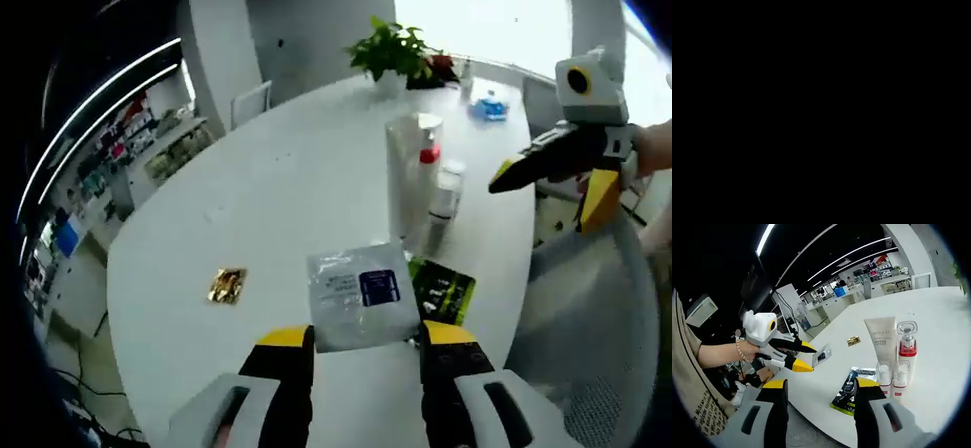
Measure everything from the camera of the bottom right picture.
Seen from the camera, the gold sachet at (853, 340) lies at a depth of 47.7 centimetres.
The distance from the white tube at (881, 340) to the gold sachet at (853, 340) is 32.9 centimetres.
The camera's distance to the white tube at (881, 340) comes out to 15.4 centimetres.
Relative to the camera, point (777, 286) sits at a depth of 397.1 centimetres.
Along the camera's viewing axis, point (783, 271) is 290.6 centimetres out.
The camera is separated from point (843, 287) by 269.5 centimetres.
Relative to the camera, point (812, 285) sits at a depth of 499.6 centimetres.
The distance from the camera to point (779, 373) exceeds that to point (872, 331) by 39.2 centimetres.
